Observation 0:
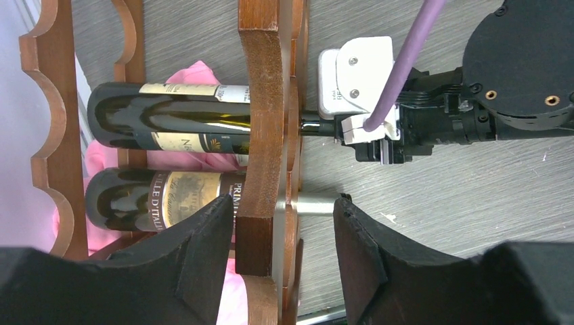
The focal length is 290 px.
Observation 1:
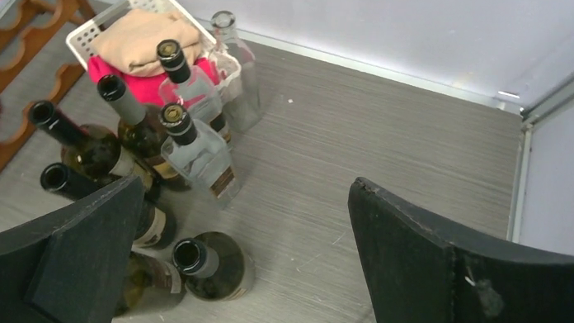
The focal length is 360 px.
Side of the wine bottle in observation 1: left.
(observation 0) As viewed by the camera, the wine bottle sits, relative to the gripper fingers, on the left.
